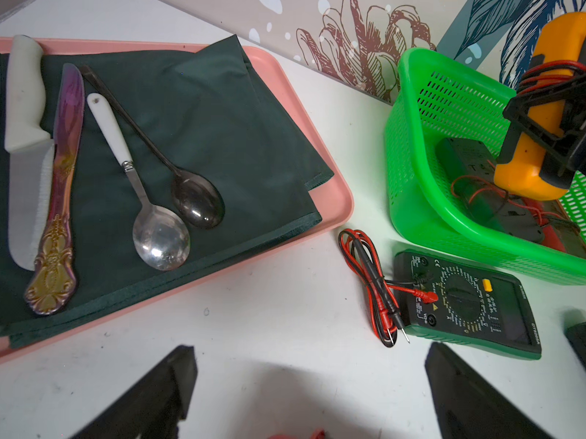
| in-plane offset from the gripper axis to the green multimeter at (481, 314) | 17.5 cm to the right / 11.3 cm down. |
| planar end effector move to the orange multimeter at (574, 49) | 21.8 cm to the right / 11.0 cm up. |
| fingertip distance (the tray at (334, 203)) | 19.9 cm. |
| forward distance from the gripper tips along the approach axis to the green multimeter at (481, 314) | 12.0 cm. |
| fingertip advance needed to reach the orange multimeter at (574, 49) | 17.8 cm. |
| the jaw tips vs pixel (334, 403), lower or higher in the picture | Higher. |
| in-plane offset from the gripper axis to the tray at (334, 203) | 2.6 cm to the right / 3.0 cm down. |
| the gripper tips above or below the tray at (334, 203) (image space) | Below. |
